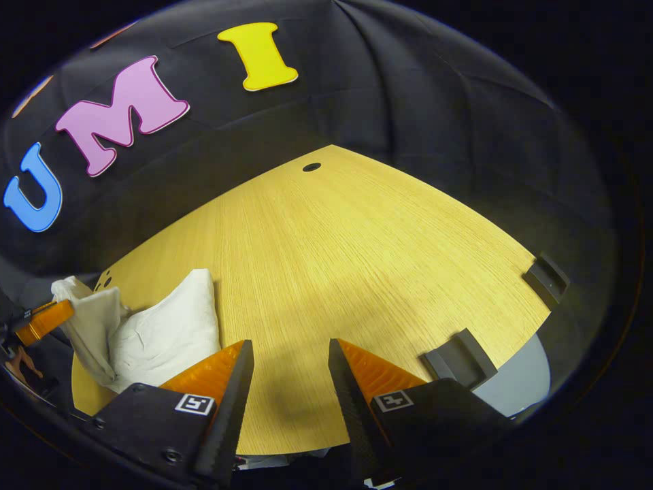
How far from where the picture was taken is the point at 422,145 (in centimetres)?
61.2

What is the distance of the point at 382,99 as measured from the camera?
555 mm

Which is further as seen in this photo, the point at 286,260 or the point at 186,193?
the point at 186,193

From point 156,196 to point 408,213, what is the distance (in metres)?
0.70

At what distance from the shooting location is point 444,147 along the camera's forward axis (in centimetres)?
57.4

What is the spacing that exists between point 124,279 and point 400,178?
0.87 m

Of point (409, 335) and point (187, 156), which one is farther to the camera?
point (187, 156)

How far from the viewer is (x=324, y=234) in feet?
1.20

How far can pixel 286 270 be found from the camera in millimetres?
330

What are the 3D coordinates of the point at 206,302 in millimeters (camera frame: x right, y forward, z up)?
(-175, 277, -98)

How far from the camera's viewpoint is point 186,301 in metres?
0.27

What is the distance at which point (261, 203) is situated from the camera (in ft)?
1.72

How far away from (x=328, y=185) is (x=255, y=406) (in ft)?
1.61

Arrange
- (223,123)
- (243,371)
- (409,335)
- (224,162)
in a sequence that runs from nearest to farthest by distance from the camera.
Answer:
(243,371) < (409,335) < (223,123) < (224,162)

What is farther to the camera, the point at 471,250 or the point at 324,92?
the point at 324,92

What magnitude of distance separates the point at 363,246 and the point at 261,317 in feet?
0.60

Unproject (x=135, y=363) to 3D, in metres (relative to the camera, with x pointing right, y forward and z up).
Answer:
(-0.303, 0.200, -0.227)

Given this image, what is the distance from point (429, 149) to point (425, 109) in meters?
0.16

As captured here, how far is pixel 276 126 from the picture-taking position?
22.64 inches

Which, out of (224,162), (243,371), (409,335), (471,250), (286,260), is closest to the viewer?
(243,371)

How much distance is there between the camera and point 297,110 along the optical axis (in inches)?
22.15

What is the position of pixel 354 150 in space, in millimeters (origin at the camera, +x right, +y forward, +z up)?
(114, 731, 388)
